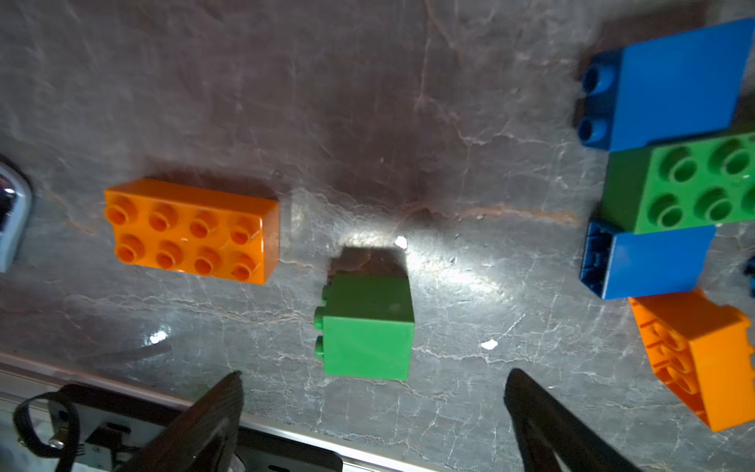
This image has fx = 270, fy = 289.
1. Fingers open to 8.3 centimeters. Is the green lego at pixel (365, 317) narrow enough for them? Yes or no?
yes
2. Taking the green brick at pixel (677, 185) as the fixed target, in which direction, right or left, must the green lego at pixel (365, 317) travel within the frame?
right
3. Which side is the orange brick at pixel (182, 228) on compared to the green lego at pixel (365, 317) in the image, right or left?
left
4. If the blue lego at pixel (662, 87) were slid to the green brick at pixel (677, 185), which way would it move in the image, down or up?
down
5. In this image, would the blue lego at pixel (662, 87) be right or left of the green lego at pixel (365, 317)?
right
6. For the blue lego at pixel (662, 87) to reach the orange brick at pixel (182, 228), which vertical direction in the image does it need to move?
down
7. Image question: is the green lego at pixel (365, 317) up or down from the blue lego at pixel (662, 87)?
down
